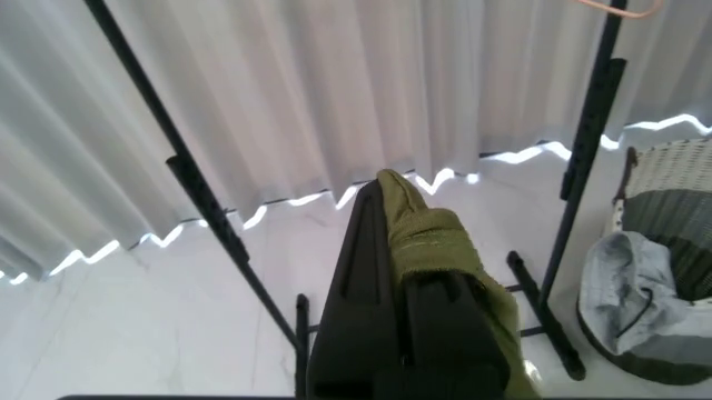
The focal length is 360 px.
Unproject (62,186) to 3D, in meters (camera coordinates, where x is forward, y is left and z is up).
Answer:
(1.334, 1.108, 0.056)

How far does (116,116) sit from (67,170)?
287 millimetres

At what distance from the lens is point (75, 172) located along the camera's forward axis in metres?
1.315

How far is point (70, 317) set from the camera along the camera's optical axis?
1.346m

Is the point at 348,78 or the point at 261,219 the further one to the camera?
the point at 261,219

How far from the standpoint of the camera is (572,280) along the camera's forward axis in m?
1.086

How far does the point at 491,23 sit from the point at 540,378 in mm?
1063

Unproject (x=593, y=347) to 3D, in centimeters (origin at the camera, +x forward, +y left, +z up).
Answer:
(93.5, -62.7, -38.7)

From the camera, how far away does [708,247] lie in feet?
3.007

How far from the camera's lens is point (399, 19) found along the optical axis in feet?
3.693

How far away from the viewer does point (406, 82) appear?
1.262 meters

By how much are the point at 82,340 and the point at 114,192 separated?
21.84 inches

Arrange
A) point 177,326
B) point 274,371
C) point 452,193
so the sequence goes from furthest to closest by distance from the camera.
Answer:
point 452,193 → point 177,326 → point 274,371

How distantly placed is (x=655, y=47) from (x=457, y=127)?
2.372ft

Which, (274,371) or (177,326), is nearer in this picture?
(274,371)

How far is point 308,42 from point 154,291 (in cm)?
108.7

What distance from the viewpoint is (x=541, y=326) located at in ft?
3.286

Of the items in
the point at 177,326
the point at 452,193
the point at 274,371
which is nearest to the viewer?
the point at 274,371

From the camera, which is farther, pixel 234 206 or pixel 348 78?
pixel 234 206

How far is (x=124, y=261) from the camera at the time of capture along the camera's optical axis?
4.986 ft

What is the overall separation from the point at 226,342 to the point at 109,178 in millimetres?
782

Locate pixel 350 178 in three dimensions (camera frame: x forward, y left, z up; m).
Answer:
(1.544, 0.019, 0.097)

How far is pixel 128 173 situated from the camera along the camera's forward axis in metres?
1.388
